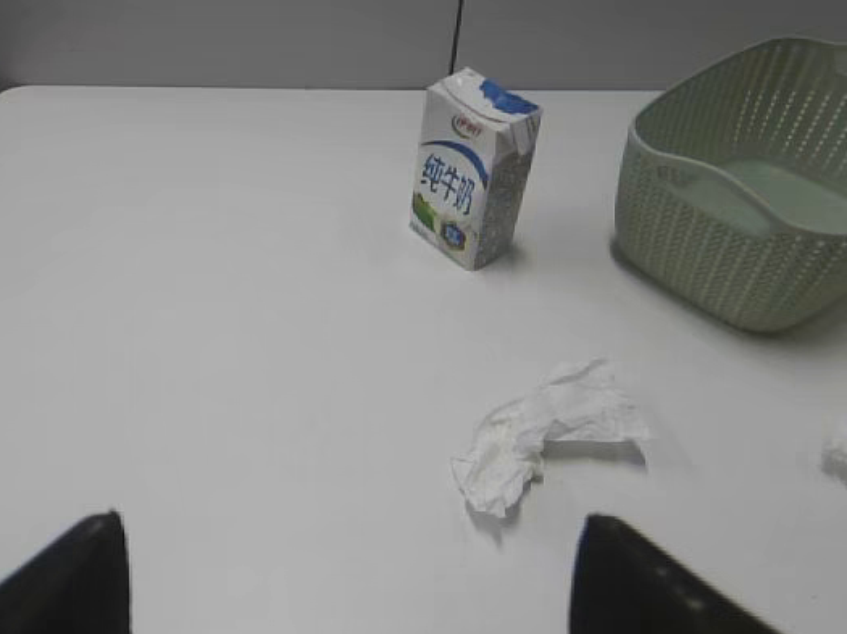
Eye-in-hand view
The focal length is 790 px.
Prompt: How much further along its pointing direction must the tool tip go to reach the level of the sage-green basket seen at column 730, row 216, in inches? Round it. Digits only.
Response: 14

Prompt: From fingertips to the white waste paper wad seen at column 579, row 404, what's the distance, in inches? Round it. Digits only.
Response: 13

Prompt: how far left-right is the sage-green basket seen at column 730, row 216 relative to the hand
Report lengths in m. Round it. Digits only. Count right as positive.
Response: 0.21

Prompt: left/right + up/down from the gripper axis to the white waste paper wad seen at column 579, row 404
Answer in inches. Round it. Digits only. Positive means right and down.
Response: 5, 4

